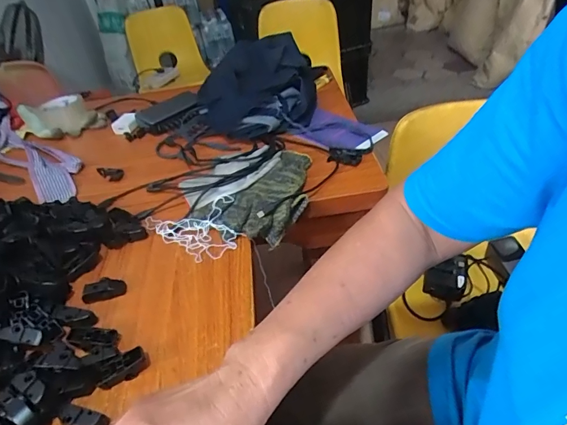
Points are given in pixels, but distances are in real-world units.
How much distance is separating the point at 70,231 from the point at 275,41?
1.928ft

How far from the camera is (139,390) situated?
0.36 meters

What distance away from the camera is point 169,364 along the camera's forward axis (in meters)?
0.38

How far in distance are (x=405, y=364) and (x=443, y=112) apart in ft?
1.55

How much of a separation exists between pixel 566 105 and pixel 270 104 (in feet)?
1.77

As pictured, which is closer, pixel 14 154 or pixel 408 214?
pixel 408 214

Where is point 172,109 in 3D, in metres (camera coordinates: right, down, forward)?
(-0.219, -0.202, 0.783)

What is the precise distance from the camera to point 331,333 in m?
0.31

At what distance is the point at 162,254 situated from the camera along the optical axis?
49.4 centimetres

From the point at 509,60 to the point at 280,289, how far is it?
2064 mm

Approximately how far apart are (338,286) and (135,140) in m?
0.56

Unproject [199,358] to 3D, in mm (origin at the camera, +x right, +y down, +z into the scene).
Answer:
(-80, 139, 379)

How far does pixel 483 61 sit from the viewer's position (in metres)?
2.44

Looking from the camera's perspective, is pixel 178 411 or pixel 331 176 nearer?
pixel 178 411

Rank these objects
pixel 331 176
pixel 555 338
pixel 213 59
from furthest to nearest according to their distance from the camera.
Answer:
pixel 213 59 → pixel 331 176 → pixel 555 338

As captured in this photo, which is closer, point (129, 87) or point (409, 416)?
point (409, 416)

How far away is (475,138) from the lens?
0.960 feet

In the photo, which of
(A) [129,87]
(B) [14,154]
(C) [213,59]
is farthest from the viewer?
(C) [213,59]

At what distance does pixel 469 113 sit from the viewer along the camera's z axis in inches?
28.24

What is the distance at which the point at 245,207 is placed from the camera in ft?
1.73

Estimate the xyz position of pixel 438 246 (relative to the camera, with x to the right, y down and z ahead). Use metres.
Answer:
(0.144, 0.031, 0.370)

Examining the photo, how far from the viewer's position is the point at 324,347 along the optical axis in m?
0.30

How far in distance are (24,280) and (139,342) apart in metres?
0.15
